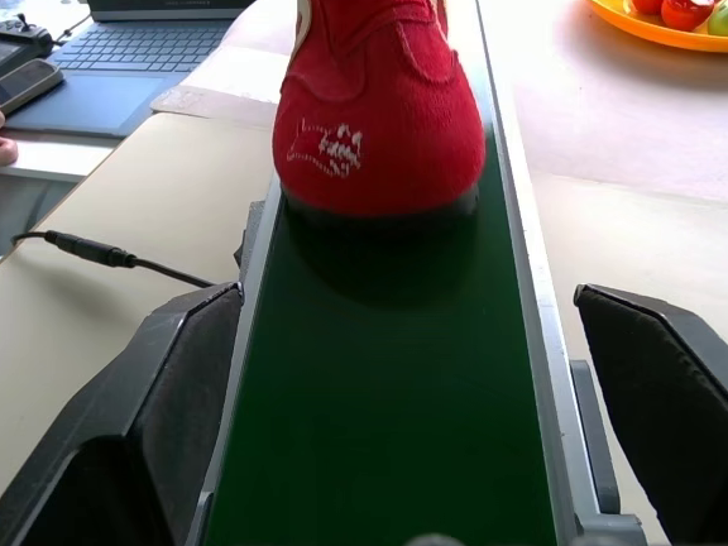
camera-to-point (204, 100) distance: 33 centimetres
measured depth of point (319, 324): 14 centimetres
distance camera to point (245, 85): 34 centimetres
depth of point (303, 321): 14 centimetres
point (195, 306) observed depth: 8 centimetres
